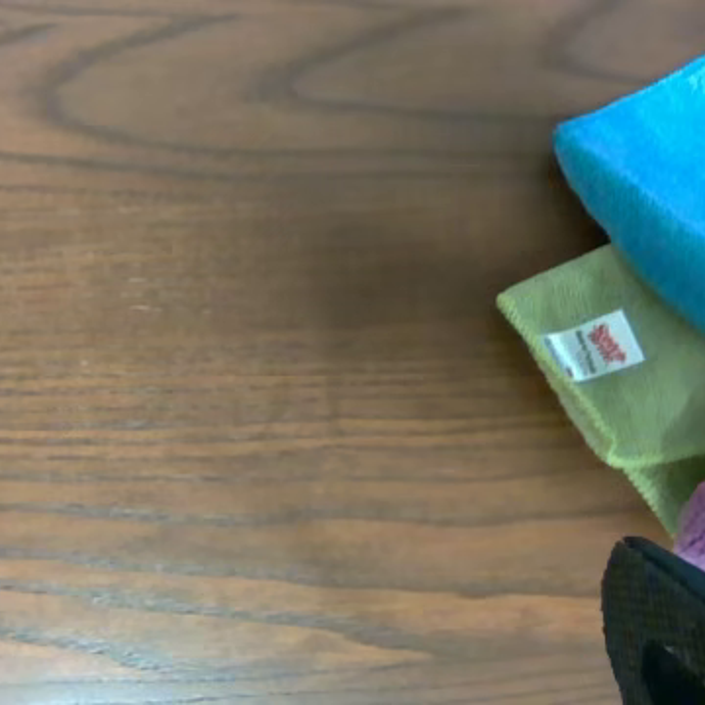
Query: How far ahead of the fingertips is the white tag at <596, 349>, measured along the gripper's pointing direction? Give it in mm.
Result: around 148 mm
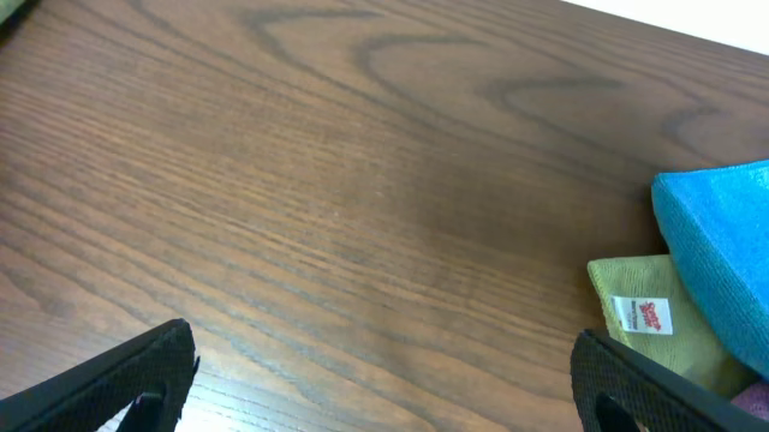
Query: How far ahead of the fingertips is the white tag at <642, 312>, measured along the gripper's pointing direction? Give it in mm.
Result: around 119 mm
